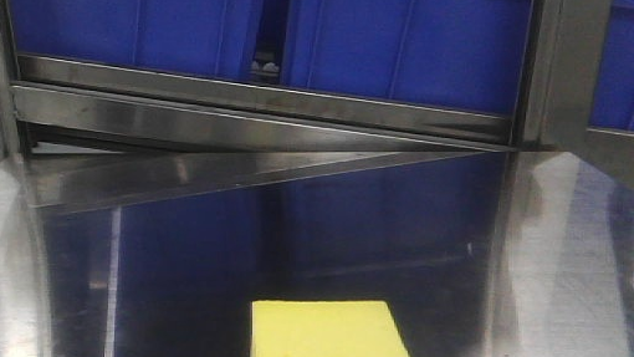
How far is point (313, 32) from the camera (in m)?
0.718
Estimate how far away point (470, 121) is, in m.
0.725
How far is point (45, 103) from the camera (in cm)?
68.3
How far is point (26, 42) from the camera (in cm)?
74.7
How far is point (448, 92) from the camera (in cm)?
74.1
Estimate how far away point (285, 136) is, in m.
0.691
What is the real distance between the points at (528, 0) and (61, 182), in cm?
55.7
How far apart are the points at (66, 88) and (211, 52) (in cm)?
17.7
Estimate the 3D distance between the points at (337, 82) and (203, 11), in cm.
18.0
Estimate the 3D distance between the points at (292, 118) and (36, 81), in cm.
30.3
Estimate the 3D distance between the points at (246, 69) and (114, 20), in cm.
16.7
